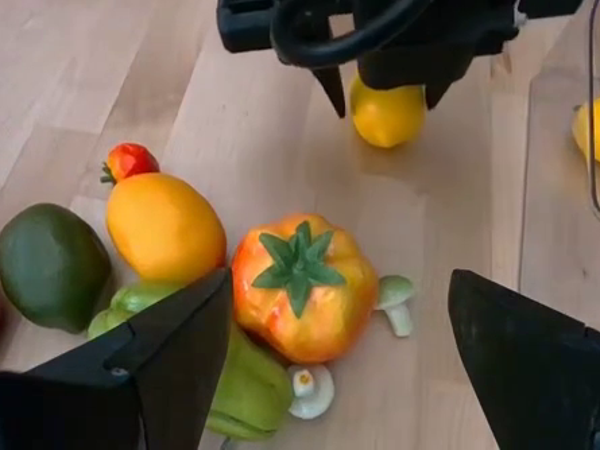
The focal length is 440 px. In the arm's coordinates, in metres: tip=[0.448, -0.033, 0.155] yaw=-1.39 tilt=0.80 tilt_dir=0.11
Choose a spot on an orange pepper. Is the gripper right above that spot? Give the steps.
Orange pepper: at (304, 270)
Where the gripper would land: (311, 354)
Gap right in the picture ≈ -0.005 m
Gap up in the picture ≈ 0.039 m
Picture right, in the arm's axes = (cos(yaw), sin(yaw)) = (cos(-1.39), sin(-1.39)) = (0.180, -0.984)
Picture up, in the arm's axes = (-sin(yaw), cos(yaw)) = (0.984, 0.180)
Move = gap right × picture right + gap up × picture up = -0.005 × (0.180, -0.984) + 0.039 × (0.984, 0.180) = (0.037, 0.012) m
Target = tip + move = (0.448, -0.033) + (0.037, 0.012) = (0.485, -0.021) m
Length of the move = √(0.037² + 0.012²) = 0.039 m
Lined up (within 0.02 m)? 0.039 ≥ 0.02, so no
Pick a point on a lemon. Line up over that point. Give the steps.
Lemon: at (387, 112)
Where the gripper would land: (311, 354)
Gap right in the picture ≈ 0.051 m
Gap up in the picture ≈ 0.153 m
Picture right, in the arm's axes = (cos(yaw), sin(yaw)) = (cos(-1.39), sin(-1.39)) = (0.180, -0.984)
Picture up, in the arm's axes = (-sin(yaw), cos(yaw)) = (0.984, 0.180)
Move = gap right × picture right + gap up × picture up = 0.051 × (0.180, -0.984) + 0.153 × (0.984, 0.180) = (0.160, -0.023) m
Target = tip + move = (0.448, -0.033) + (0.160, -0.023) = (0.608, -0.056) m
Length of the move = √(0.160² + (-0.023)²) = 0.162 m
Lined up already (within 0.02 m)? 0.162 ≥ 0.02, so no
